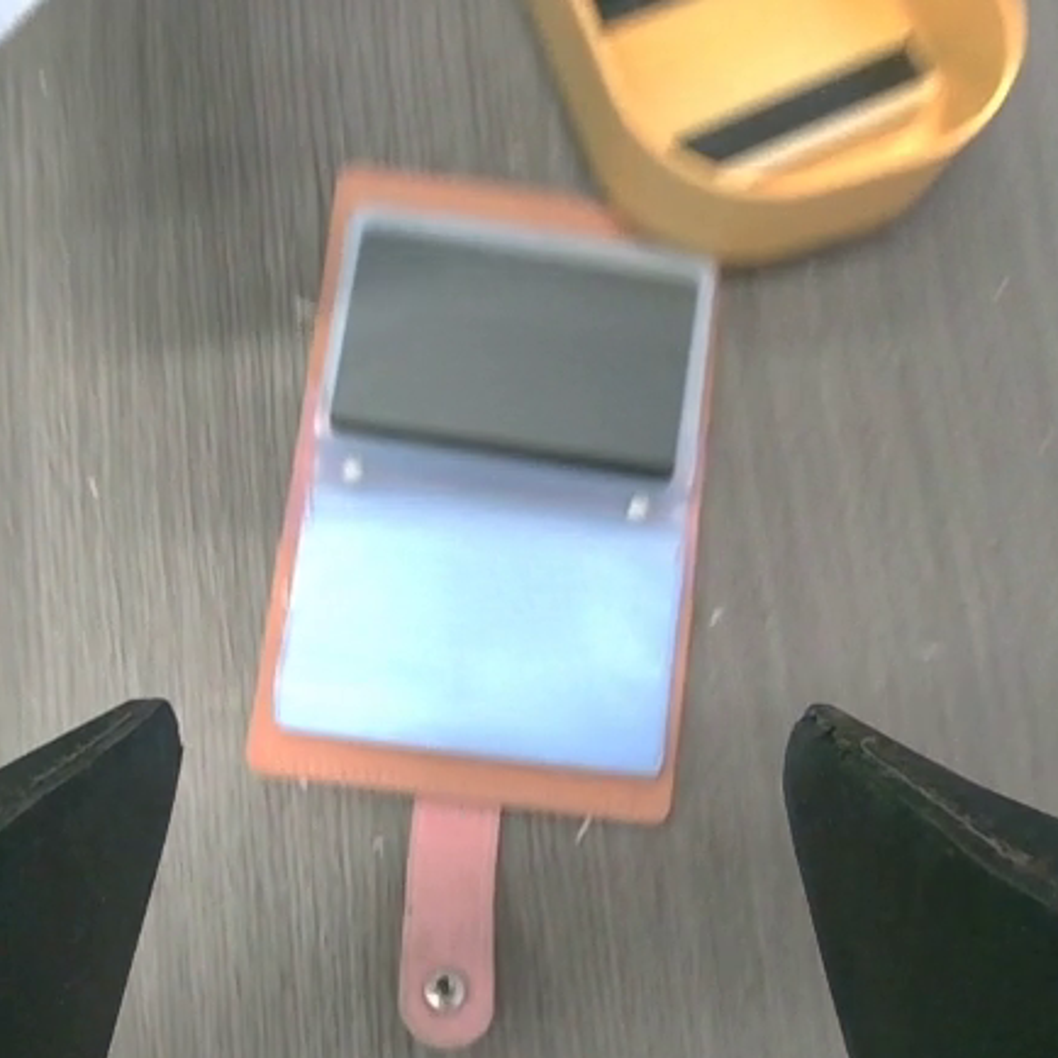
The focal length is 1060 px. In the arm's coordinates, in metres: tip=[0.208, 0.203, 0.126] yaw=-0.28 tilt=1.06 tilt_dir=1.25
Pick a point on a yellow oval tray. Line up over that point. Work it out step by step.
Yellow oval tray: at (773, 115)
Spot straight below the gripper: (444, 756)
Offset right in the image ≈ 0.084 m
Offset up in the image ≈ 0.166 m
Image right, in the arm's axes = (cos(yaw), sin(yaw)) = (cos(-0.28), sin(-0.28)) = (0.961, -0.276)
Image up, in the arm's axes = (-sin(yaw), cos(yaw)) = (0.276, 0.961)
Move = offset right × image right + offset up × image up = 0.084 × (0.961, -0.276) + 0.166 × (0.276, 0.961) = (0.127, 0.136) m
Goal = tip + move = (0.208, 0.203) + (0.127, 0.136) = (0.335, 0.339) m
Length of the move = √(0.127² + 0.136²) = 0.186 m
Lined up to begin with (within 0.02 m)? 0.186 ≥ 0.02, so no
